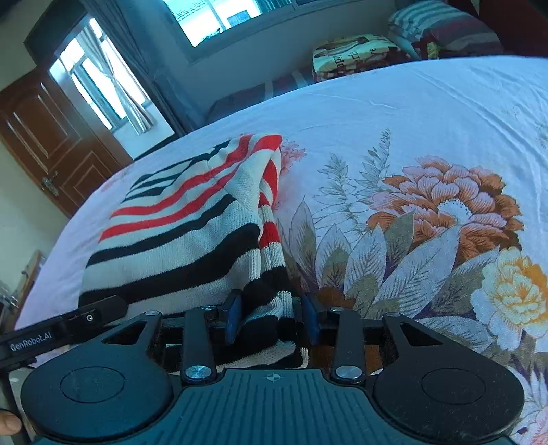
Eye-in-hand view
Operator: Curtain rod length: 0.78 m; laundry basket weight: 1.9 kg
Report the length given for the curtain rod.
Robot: The curtain rod's length is given as 0.78 m.
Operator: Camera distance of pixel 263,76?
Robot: around 1.555m
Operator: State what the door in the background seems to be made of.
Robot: The door seems to be made of brown wood.
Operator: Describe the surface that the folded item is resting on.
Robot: It is resting on a bed covered with a light blue, flower-patterned sheet.
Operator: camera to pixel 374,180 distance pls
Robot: around 0.178m
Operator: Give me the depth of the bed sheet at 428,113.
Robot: around 0.208m
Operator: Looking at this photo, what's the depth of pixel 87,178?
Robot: around 1.756m
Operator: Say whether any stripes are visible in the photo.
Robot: Yes, there are stripes on the folded cloth.
